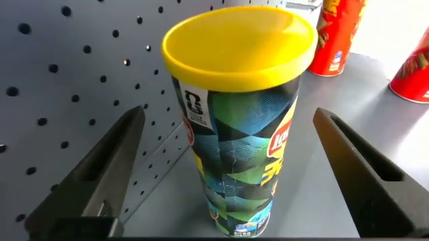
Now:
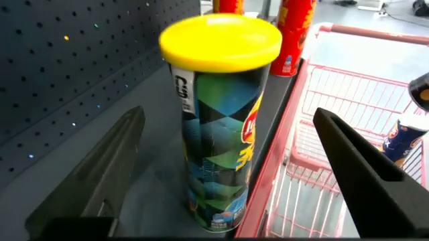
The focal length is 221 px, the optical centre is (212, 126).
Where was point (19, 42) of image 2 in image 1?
[102, 94]
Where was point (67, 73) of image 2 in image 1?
[154, 120]
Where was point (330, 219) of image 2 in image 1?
out of view
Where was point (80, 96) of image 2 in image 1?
[166, 144]
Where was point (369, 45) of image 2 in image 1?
out of view
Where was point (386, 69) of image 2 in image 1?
out of view
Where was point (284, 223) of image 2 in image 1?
out of view
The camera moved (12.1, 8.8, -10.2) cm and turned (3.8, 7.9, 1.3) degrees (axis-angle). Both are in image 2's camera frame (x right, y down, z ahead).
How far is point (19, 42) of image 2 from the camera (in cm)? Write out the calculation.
In image 1: (102, 94)
Lens distortion: small
Corrected for the turn = (102, 94) rotated by (-3.8, -7.9, -1.3) degrees = (61, 110)
Shift in y = 110 − 42 = 68 px
Pixels from centre = 110 − 126 = -16 px
Depth = (focal length × move down − pixels from centre × move ahead) / shift = (221 × 8.8 − (-16) × (-10.2)) / 68 = (1944.8 − 163.2) / 68 = 1781.6 / 68 = 26.2 cm
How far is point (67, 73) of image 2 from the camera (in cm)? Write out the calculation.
In image 1: (154, 120)
Lens distortion: small
Corrected for the turn = (154, 120) rotated by (-3.8, -7.9, -1.3) degrees = (120, 136)
Shift in y = 136 − 73 = 63 px
Pixels from centre = 136 − 126 = 10 px
Depth = (focal length × move down − pixels from centre × move ahead) / shift = (221 × 8.8 − 10 × (-10.2)) / 63 = (1944.8 − (-102)) / 63 = 2046.8 / 63 = 32.5 cm
